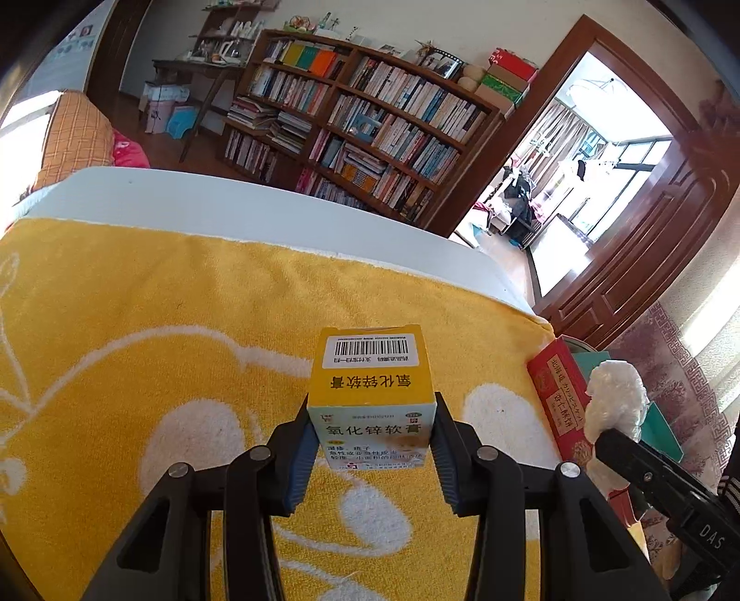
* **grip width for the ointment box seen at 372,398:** 4 cm
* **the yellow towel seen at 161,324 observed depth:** 15 cm
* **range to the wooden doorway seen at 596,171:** 204 cm
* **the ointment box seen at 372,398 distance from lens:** 9 cm
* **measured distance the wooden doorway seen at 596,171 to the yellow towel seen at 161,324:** 359 cm
